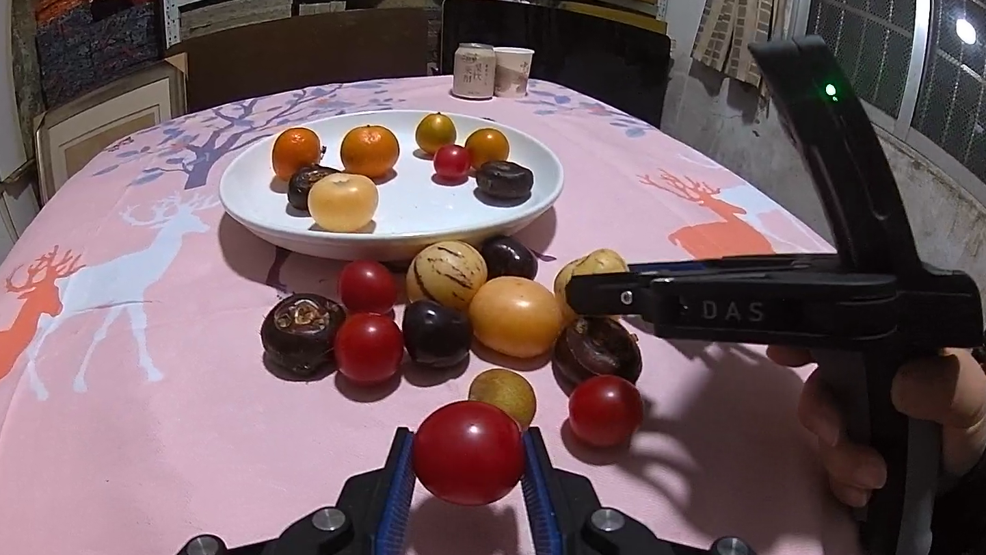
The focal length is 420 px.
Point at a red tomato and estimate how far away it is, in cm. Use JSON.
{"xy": [466, 449], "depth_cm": 10.7}
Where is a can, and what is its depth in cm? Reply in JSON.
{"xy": [474, 61], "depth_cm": 54.1}
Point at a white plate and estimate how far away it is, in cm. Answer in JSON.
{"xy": [421, 212], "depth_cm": 28.1}
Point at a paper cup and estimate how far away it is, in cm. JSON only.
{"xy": [512, 61], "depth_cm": 56.5}
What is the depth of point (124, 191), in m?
0.31
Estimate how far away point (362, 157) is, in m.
0.29
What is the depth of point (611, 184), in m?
0.37
